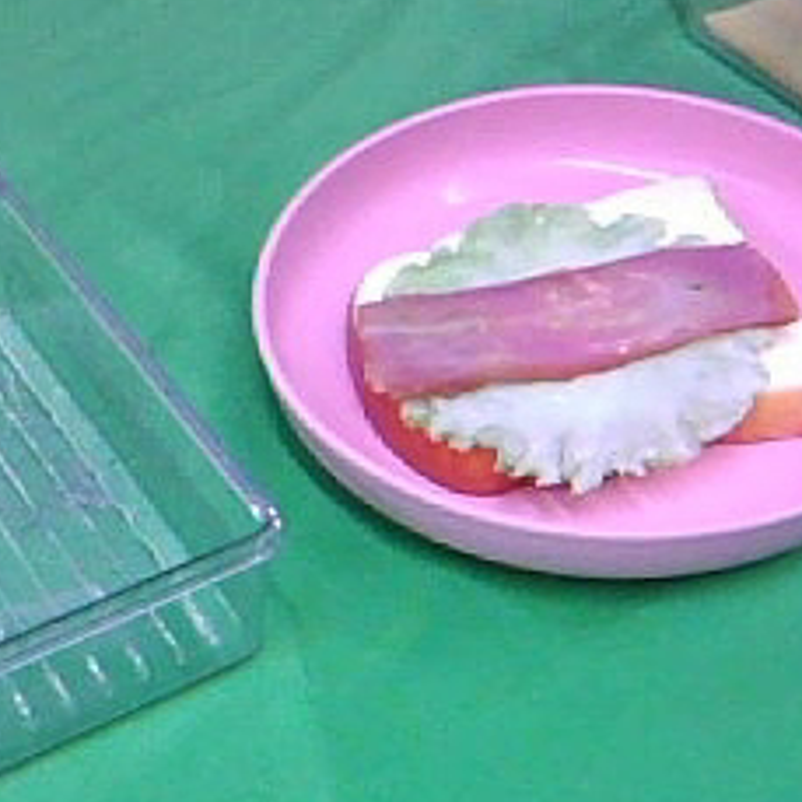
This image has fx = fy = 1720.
> If the wrist turned the camera toward the bacon strip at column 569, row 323, would it be turning right or left?
Options: left | right
right
> If this photo were flipped top-to-bottom, on which side of centre would the bacon strip be: left or right?
Options: left | right
right
